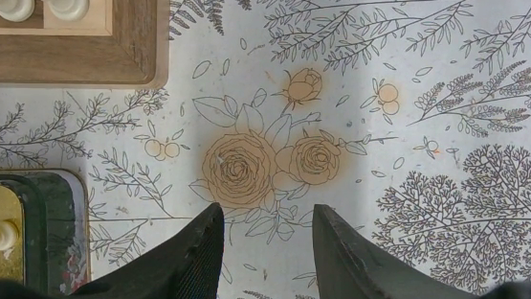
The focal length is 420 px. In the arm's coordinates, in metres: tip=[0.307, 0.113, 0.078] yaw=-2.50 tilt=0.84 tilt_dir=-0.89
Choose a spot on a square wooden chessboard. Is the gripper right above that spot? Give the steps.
Square wooden chessboard: at (134, 25)
Spot straight below the gripper: (275, 193)
Gap right in the picture: about -0.066 m
Gap up in the picture: about 0.083 m
Picture right, in the arm's axes = (cos(yaw), sin(yaw)) = (cos(-2.50), sin(-2.50)) = (-0.801, -0.598)
Picture up, in the arm's axes = (-sin(yaw), cos(yaw)) = (0.598, -0.801)
Move = gap right * picture right + gap up * picture up = -0.066 * (-0.801, -0.598) + 0.083 * (0.598, -0.801) = (0.103, -0.027) m
Goal = tip + move = (0.307, 0.113) + (0.103, -0.027) = (0.410, 0.086) m
Length of the move = sqrt(0.103^2 + (-0.027)^2) = 0.106 m
Lined up (within 0.02 m)? 0.106 >= 0.02, so no
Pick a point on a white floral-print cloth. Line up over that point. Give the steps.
White floral-print cloth: at (435, 121)
Spot straight below the gripper: (275, 193)
Gap right in the picture: about 0.086 m
Gap up in the picture: about 0.038 m
Picture right, in the arm's axes = (cos(yaw), sin(yaw)) = (cos(-2.50), sin(-2.50)) = (-0.801, -0.598)
Picture up, in the arm's axes = (-sin(yaw), cos(yaw)) = (0.598, -0.801)
Move = gap right * picture right + gap up * picture up = 0.086 * (-0.801, -0.598) + 0.038 * (0.598, -0.801) = (-0.046, -0.082) m
Goal = tip + move = (0.307, 0.113) + (-0.046, -0.082) = (0.261, 0.031) m
Length of the move = sqrt((-0.046)^2 + (-0.082)^2) = 0.094 m
Lined up before the move (within 0.02 m)? 0.094 >= 0.02, so no
